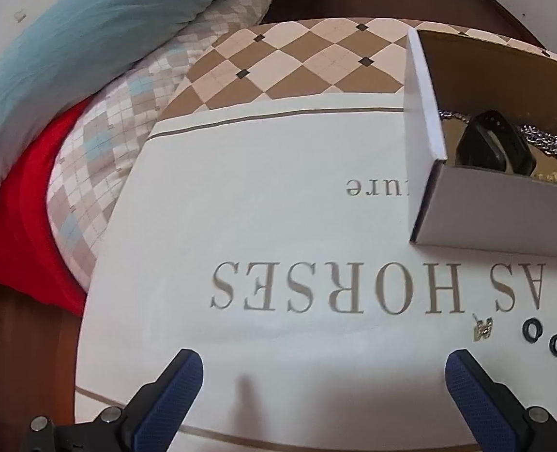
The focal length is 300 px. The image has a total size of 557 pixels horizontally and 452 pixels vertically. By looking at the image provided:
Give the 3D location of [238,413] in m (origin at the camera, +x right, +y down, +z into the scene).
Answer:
(-0.025, 0.098, 0.134)

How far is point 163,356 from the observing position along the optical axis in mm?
161

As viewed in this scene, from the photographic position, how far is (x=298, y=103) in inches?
9.11

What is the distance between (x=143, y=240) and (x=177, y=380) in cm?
14.1

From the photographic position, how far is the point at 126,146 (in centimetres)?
26.8

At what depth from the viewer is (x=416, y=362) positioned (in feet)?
0.406

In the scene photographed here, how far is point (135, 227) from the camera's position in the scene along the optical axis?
216 millimetres

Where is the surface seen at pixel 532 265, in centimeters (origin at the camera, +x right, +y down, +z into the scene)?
(14.8, 1.8, 12.6)

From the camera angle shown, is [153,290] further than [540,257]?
Yes

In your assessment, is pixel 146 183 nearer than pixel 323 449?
No

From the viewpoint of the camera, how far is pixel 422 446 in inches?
4.03

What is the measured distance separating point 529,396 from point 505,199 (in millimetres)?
108

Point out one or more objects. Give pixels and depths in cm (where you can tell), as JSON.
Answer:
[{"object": "white cardboard box", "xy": [533, 215], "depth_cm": 9.8}, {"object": "white cloth", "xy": [301, 208], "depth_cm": 18.3}, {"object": "rings", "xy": [532, 329]}, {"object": "teal duvet", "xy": [68, 48]}]

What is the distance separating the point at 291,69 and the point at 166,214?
176 mm

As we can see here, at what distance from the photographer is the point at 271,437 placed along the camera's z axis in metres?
0.124

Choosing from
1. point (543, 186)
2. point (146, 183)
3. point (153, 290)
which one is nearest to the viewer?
point (543, 186)

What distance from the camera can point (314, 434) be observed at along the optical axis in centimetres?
12.0

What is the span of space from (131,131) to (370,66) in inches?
9.51
